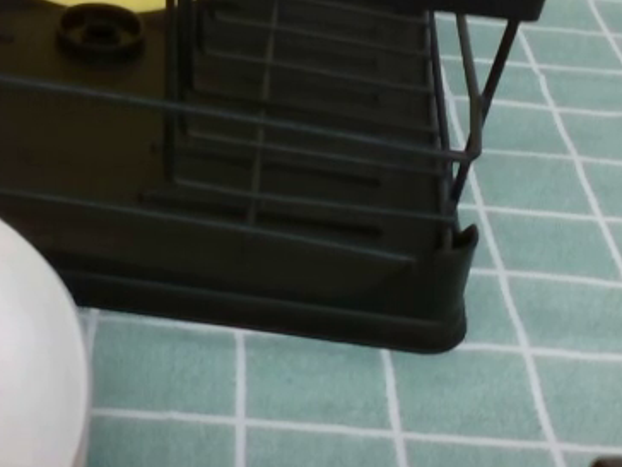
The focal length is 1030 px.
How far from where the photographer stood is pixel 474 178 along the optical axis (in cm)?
45.7

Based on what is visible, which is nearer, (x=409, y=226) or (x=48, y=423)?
(x=48, y=423)

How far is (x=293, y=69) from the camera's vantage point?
0.460m

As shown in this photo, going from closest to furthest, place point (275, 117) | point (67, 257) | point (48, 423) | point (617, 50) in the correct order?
point (48, 423), point (67, 257), point (275, 117), point (617, 50)

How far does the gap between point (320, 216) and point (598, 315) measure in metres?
0.113

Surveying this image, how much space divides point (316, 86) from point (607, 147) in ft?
0.462

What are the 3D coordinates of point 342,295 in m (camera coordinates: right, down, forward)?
(0.011, 0.021, 0.357)

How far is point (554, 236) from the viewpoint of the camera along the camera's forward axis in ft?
1.424

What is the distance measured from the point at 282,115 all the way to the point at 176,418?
0.533ft

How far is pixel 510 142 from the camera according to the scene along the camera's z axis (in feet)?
1.587

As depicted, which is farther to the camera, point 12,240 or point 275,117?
point 275,117

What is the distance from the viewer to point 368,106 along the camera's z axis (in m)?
0.455

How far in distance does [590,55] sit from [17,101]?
30.5cm

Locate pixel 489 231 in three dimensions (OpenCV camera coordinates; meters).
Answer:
(0.073, -0.001, 0.428)

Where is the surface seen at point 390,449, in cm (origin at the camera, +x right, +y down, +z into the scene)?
(2.5, 6.8, 33.0)

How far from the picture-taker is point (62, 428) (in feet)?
0.853

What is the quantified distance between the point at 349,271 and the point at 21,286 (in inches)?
4.67

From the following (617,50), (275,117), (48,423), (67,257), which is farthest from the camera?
(617,50)

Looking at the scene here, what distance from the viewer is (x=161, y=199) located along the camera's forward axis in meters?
0.380

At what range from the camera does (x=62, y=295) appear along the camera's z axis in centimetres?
28.5

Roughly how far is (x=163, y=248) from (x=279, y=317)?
4.7 cm

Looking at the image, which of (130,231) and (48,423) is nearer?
(48,423)

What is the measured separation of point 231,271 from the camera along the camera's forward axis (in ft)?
1.165
